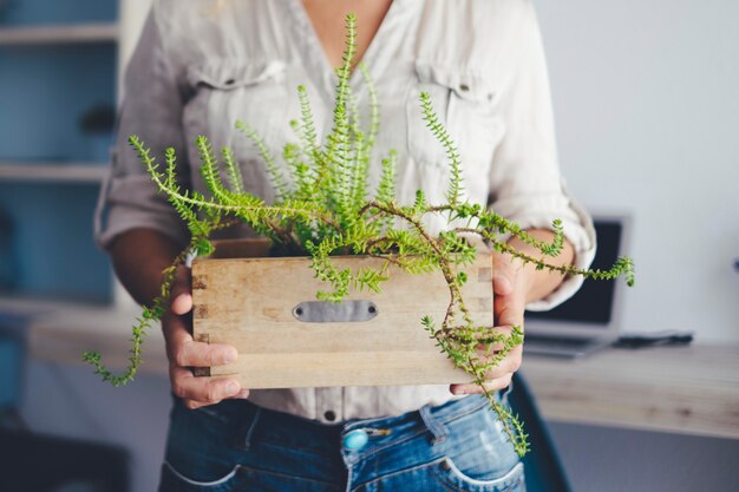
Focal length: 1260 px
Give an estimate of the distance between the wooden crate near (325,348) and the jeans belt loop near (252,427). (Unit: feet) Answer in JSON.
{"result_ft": 0.6}

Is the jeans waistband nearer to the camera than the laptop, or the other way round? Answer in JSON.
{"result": "jeans waistband"}

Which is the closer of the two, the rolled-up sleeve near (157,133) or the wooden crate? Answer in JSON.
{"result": "wooden crate"}

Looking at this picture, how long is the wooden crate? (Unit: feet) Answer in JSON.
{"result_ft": 0.9}

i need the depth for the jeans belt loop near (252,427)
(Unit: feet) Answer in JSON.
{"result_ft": 4.3}

